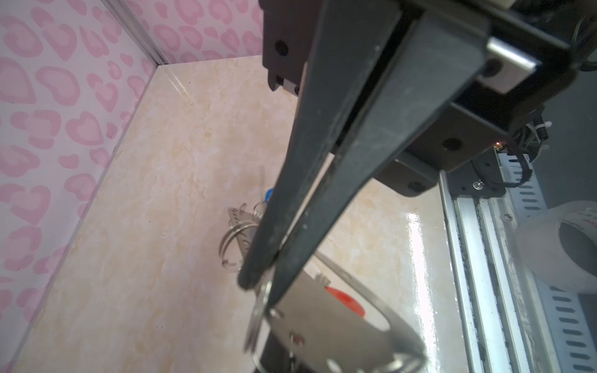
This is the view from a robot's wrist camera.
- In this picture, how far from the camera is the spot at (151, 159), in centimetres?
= 48.8
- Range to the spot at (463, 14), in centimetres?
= 5.6
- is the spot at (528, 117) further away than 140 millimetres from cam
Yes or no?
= No.
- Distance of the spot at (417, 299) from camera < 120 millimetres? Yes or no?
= No.
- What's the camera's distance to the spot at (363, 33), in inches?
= 2.1
